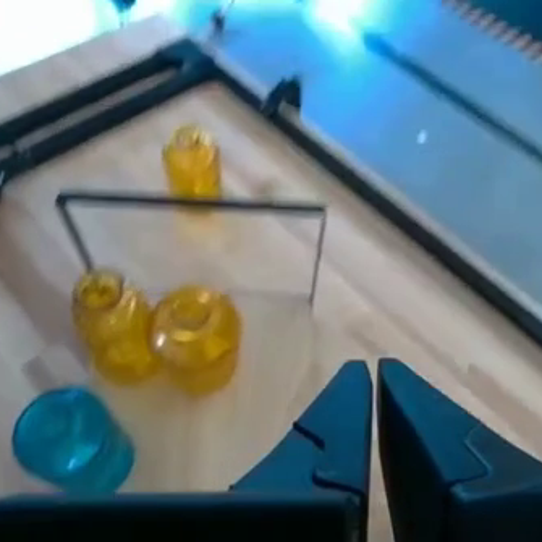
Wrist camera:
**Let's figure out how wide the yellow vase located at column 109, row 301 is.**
About 53 mm across.

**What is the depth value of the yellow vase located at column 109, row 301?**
I'd estimate 381 mm.

